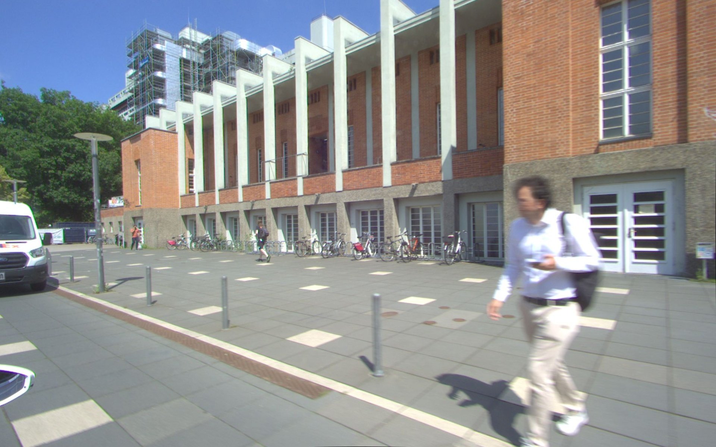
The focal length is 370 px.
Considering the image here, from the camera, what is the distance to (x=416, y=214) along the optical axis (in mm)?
16742

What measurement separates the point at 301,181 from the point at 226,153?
1281 centimetres

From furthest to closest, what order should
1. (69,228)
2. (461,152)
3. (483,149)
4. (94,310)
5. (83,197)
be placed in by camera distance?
1. (83,197)
2. (69,228)
3. (483,149)
4. (461,152)
5. (94,310)

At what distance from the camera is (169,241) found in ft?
87.0

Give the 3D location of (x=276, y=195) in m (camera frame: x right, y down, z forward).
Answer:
(-4.89, -2.02, 21.81)

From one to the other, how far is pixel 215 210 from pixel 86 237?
105 feet

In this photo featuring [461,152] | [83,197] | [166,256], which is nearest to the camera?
[461,152]

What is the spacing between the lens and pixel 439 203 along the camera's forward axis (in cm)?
1554

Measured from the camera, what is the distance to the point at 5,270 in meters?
8.86

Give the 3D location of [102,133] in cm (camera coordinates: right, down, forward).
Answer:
(-637, -232, 911)

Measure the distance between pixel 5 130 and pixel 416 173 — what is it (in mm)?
57573

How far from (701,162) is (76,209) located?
66.8 m

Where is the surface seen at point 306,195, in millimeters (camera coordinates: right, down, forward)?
(-2874, -1858, 20128)

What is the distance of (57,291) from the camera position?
9634mm

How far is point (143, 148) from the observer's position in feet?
95.8

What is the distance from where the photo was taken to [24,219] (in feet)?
35.6

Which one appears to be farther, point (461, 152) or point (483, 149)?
point (483, 149)

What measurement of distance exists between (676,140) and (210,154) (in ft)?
101

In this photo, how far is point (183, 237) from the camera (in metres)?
27.3

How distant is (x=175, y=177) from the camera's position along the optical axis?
29.5 meters

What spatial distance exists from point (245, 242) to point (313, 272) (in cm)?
1340

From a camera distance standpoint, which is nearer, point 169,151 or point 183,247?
point 183,247
